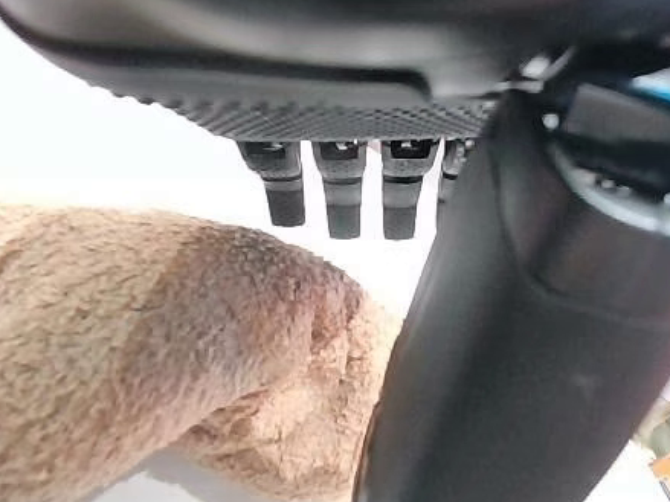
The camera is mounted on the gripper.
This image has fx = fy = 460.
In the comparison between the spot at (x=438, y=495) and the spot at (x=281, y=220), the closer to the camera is the spot at (x=438, y=495).
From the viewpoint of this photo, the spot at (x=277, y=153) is 5.2 inches away.
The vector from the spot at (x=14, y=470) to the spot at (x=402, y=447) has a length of 2.7 inches.
